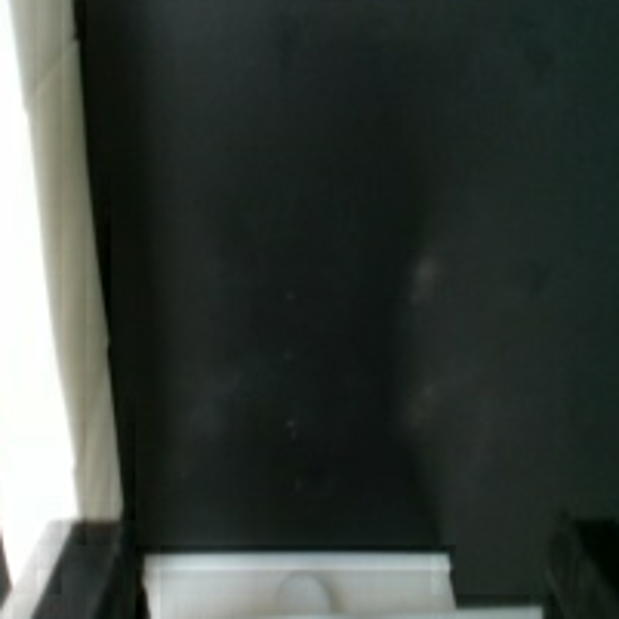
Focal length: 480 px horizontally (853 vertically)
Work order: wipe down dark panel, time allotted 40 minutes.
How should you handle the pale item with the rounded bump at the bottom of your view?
Gently, without pressing hard.

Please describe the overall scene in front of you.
Most of the view is filled by a dark, nearly black surface with a few faint smudges and specks. A bright white area and a beige strip run down the left side. At the bottom there is a pale item with a rounded shape on it, with dark parts in the lower corners.

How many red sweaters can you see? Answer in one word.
Zero

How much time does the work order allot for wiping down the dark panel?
The work order allots 40 minutes.

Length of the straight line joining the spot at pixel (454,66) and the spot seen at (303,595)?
Approximately 4.3 in

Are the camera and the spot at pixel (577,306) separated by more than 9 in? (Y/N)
N

